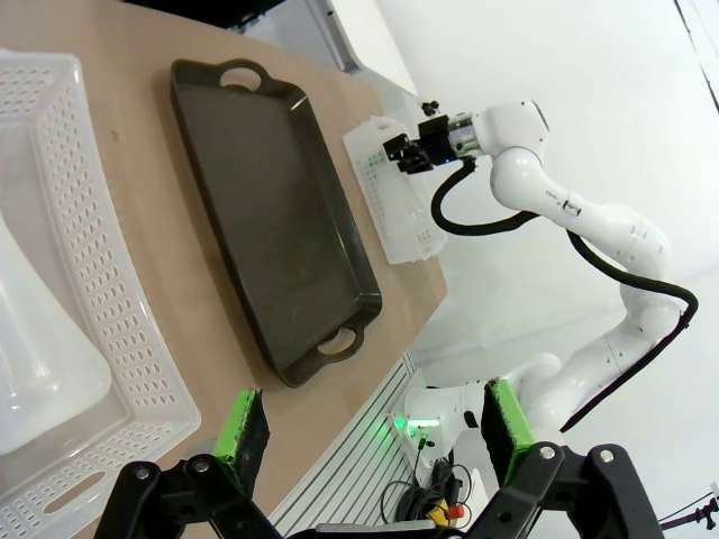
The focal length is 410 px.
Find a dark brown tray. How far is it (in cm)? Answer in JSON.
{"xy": [275, 202], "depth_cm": 51.6}
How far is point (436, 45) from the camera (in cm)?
140.3
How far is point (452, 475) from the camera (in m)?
1.072
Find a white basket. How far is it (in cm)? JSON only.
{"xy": [398, 201], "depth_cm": 74.7}
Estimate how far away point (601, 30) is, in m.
1.133
